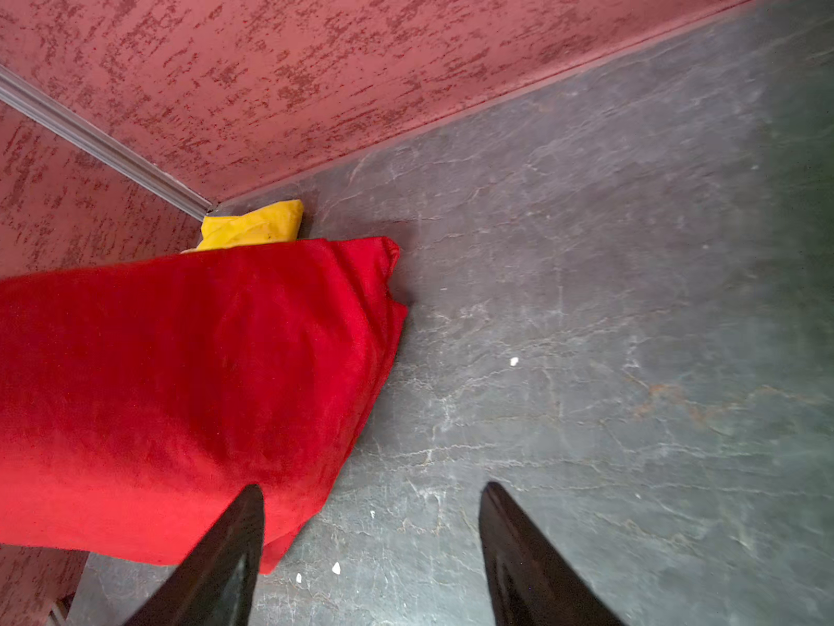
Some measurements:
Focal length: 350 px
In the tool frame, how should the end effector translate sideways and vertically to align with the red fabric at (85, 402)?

You'd move 14.0 cm left and 3.4 cm down.

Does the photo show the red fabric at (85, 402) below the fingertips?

No.

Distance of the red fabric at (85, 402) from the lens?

Somewhere near 17.7 cm.

